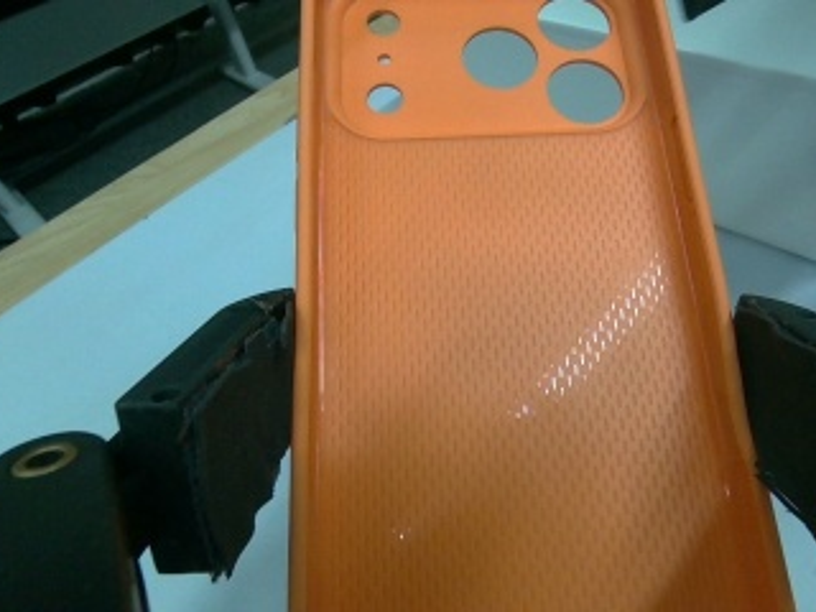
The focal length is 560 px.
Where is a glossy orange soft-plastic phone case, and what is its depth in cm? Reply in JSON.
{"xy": [508, 317], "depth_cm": 9.5}
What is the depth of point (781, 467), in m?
0.077
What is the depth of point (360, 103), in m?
0.106
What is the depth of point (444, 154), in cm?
10.4
